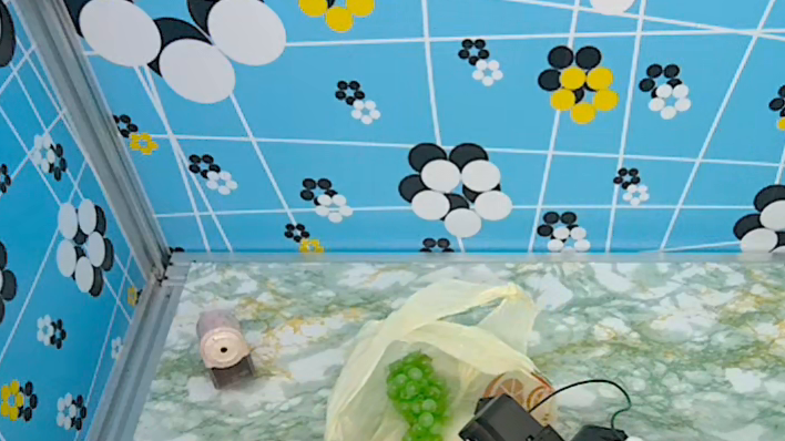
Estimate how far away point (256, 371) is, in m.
1.090
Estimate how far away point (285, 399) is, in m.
1.071
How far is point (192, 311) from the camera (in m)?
1.164
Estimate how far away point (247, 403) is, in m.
1.062
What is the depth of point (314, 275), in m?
1.210
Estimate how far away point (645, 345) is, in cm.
112.6
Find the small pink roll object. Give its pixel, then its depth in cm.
(222, 339), 102.2 cm
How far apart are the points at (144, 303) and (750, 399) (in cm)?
89.1
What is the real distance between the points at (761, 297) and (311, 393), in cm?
65.0
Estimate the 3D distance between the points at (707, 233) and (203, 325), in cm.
73.8
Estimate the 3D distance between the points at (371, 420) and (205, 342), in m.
0.227
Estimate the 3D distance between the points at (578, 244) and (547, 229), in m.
0.058
